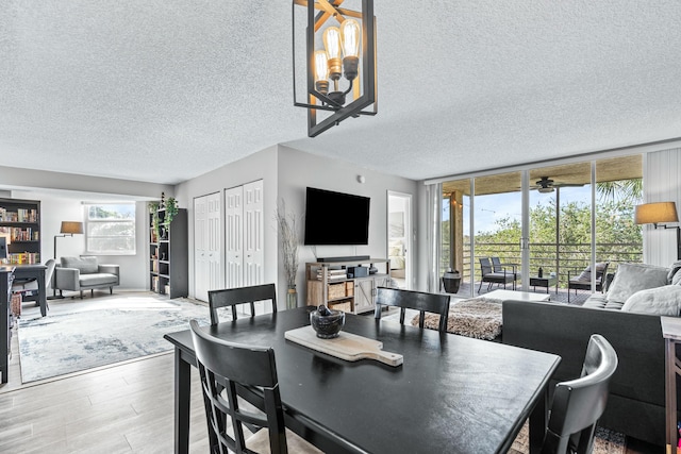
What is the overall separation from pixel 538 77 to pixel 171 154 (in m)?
4.71

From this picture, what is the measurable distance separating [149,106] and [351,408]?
342cm

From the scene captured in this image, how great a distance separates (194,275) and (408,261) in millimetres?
4374

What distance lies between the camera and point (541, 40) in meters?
2.21

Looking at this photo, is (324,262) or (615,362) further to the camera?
(324,262)

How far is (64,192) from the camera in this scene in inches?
250

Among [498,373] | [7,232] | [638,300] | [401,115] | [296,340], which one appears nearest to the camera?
[498,373]

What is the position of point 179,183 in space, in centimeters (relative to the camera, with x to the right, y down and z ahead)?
(-357, -97, 747)

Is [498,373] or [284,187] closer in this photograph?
[498,373]

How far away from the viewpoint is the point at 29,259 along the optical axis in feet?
21.4

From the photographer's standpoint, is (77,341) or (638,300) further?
(77,341)

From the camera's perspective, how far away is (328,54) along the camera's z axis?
1.46 metres

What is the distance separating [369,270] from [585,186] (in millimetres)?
3600

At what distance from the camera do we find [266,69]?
8.45ft

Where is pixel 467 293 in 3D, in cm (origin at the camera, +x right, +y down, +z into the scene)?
(254, 134, 675)

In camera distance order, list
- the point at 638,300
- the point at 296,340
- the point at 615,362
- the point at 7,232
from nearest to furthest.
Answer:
1. the point at 615,362
2. the point at 296,340
3. the point at 638,300
4. the point at 7,232

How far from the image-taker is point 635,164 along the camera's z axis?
4.98 m

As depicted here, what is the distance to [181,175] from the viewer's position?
6645 mm

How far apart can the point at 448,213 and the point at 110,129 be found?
5.87 metres

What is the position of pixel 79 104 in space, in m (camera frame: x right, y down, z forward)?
(-2.47, -1.16, 3.19)

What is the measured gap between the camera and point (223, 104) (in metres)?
3.23

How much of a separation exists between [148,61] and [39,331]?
405 centimetres

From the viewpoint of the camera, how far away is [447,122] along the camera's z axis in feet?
12.3
